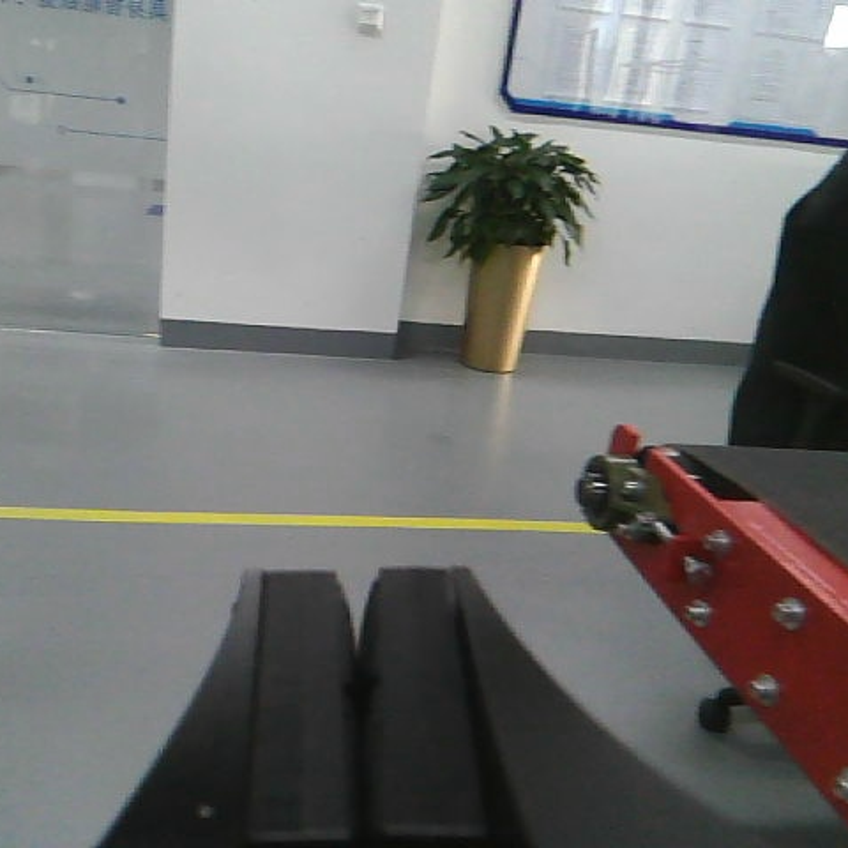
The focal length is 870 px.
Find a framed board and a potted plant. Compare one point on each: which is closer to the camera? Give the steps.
Framed board: at (765, 69), depth ≈ 354.3 cm
Potted plant: at (514, 193), depth ≈ 313.1 cm
Depths: 313.1 < 354.3
Answer: potted plant
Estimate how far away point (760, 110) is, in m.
3.591
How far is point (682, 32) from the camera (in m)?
3.454
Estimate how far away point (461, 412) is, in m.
3.027
